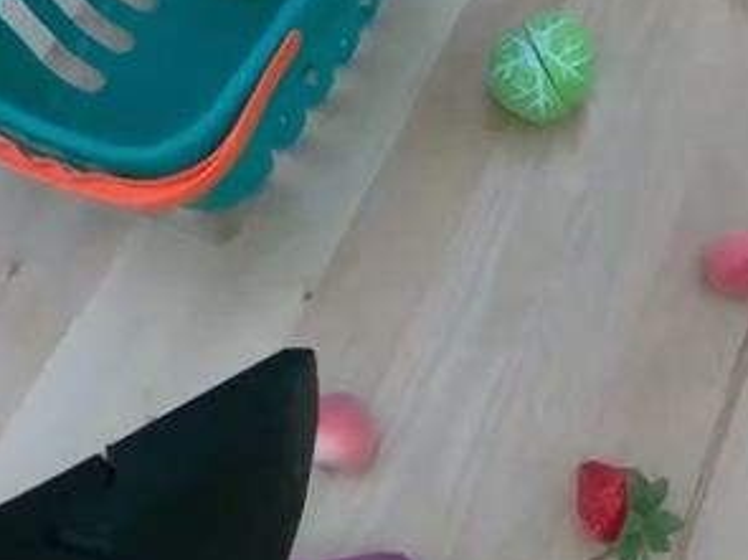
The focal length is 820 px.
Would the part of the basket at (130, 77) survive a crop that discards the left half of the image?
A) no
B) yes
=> A)
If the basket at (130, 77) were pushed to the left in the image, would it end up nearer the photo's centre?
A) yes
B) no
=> B)
